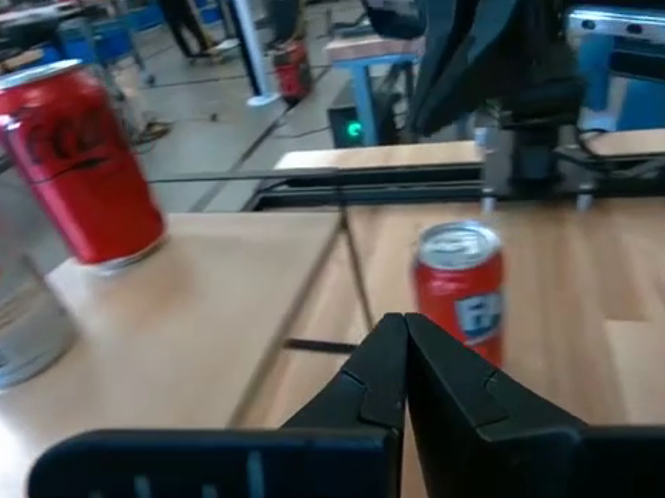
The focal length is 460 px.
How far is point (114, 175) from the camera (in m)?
0.285
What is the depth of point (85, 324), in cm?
26.9
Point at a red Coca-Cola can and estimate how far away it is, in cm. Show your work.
Location: (46, 102)
Edge pixels: (29, 69), (117, 267)
Size in the image = √((117 - 29)² + (267 - 69)²) = 217 px
Actual size ≈ 12.6 cm
Depth = focal length · actual size / size in the image = 460 · 12.6 / 217 = 26.7 cm
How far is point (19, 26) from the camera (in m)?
3.368
